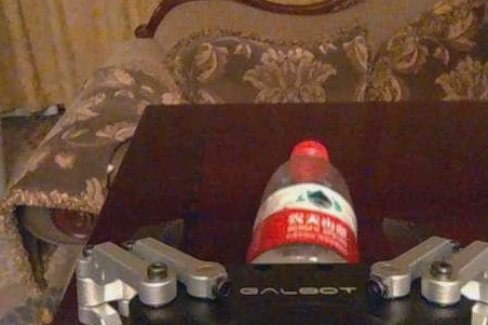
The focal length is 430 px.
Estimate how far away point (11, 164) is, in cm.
189.9
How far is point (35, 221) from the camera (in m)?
0.868
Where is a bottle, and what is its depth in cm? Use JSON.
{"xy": [306, 225], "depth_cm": 23.7}
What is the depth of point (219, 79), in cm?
138.3
